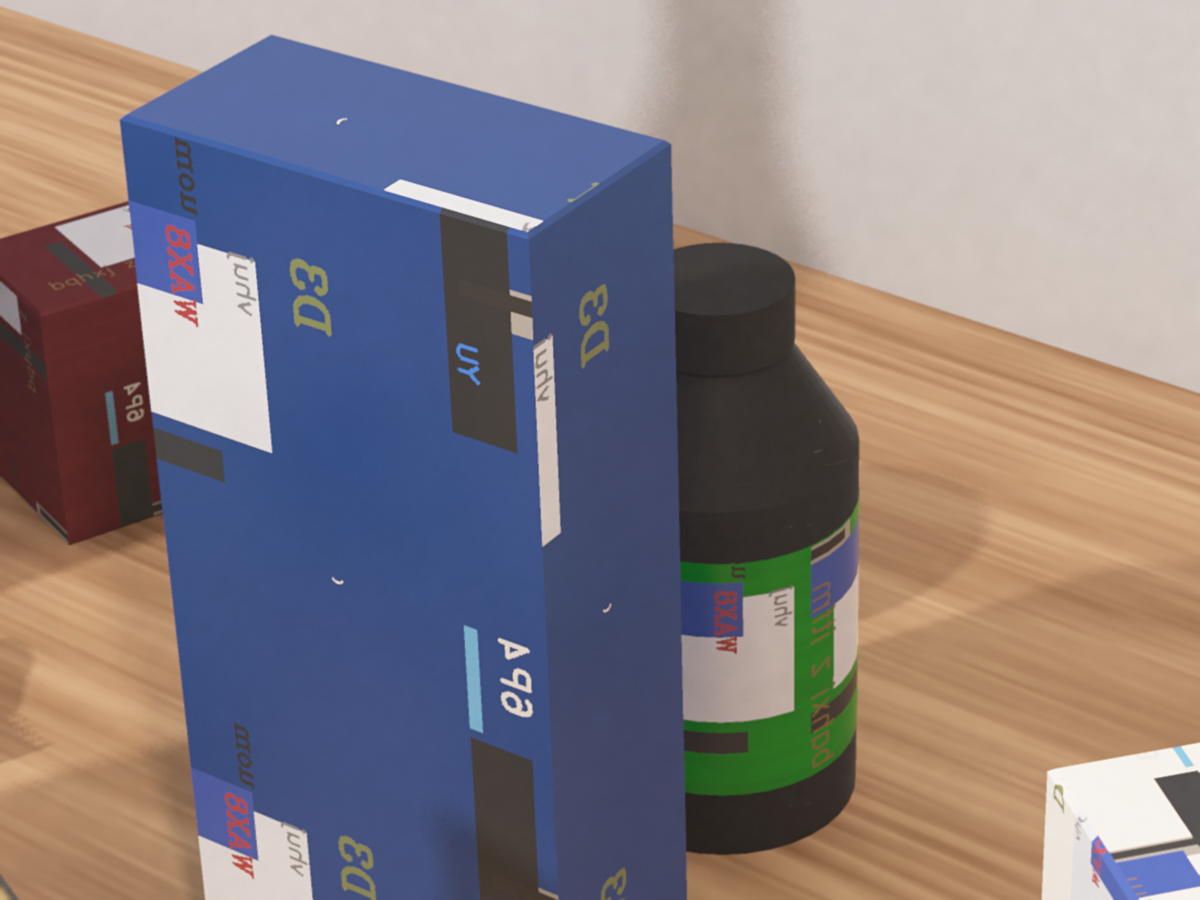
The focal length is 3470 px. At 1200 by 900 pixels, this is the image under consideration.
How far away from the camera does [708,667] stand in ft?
2.226

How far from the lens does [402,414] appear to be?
56.6 centimetres

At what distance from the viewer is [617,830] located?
0.608 m

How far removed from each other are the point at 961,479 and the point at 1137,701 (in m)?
0.098

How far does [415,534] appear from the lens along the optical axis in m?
0.577

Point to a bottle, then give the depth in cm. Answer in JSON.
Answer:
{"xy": [761, 560], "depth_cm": 66.7}

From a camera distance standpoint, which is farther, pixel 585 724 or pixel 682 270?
pixel 682 270

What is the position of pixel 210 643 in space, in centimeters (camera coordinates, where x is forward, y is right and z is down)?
(62.2, -7.0, 3.5)

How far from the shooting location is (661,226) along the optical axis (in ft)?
1.852

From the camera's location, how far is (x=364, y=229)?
55.2 centimetres

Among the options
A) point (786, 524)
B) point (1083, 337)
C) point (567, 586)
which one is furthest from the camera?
point (1083, 337)

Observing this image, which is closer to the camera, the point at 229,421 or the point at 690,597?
the point at 229,421

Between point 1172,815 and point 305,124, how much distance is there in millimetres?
218

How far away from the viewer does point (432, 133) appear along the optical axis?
1.850 ft

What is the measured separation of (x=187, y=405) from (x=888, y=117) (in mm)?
329

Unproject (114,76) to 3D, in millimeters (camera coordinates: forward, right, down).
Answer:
(1039, -146, -112)

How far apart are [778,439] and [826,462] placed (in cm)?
1.2

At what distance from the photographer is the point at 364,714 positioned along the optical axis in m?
0.605
